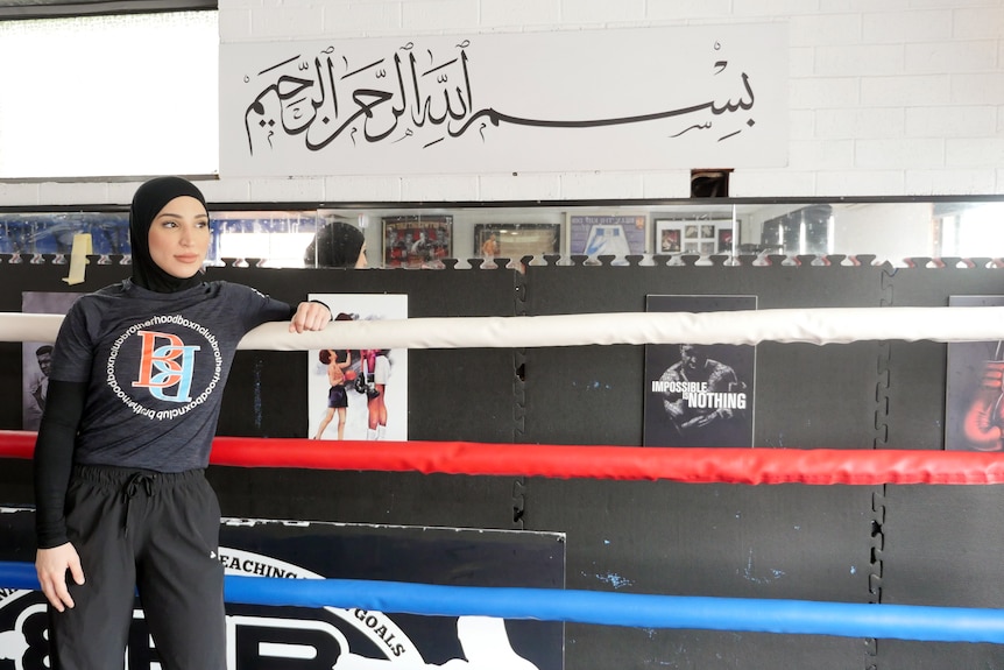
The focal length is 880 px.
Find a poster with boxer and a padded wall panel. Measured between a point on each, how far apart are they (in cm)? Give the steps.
Poster with boxer: at (699, 382), depth ≈ 247.6 cm
Padded wall panel: at (782, 371), depth ≈ 245.4 cm
Difference across the image ≈ 22.9 cm
Depth difference = 247.6 - 245.4 = 2.2 cm
Total distance = √(difference across the image² + depth difference²) = √(22.9² + 2.2²) = 23.0 cm
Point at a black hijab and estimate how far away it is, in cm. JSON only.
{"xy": [141, 233], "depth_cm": 189.2}
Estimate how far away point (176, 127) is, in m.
3.279
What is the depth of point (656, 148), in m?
2.974
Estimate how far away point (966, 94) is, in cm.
290.6
